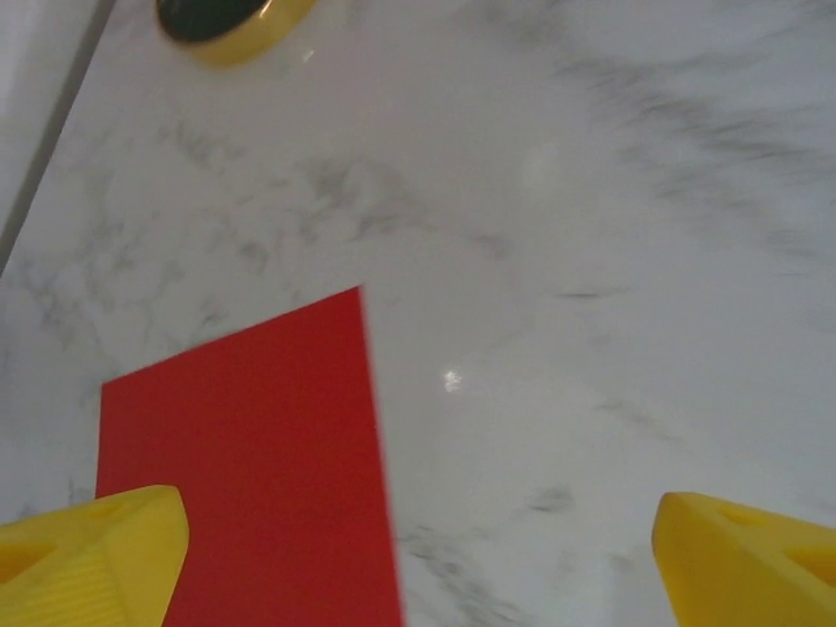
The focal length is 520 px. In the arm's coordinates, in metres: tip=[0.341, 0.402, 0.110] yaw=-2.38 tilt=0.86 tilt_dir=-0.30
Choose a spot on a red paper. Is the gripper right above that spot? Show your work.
Red paper: at (248, 457)
Where the gripper would land: (558, 497)
Offset right in the image ≈ -0.145 m
Offset up in the image ≈ 0.014 m
Image right, in the arm's axes = (cos(yaw), sin(yaw)) = (cos(-2.38), sin(-2.38)) = (-0.724, -0.690)
Image up, in the arm's axes = (-sin(yaw), cos(yaw)) = (0.690, -0.724)
Move = offset right × image right + offset up × image up = -0.145 × (-0.724, -0.690) + 0.014 × (0.690, -0.724) = (0.115, 0.090) m
New position = tip + move = (0.341, 0.402) + (0.115, 0.090) = (0.456, 0.492) m
Length of the move = √(0.115² + 0.090²) = 0.146 m
Lined up (within 0.02 m)? 0.146 ≥ 0.02, so no
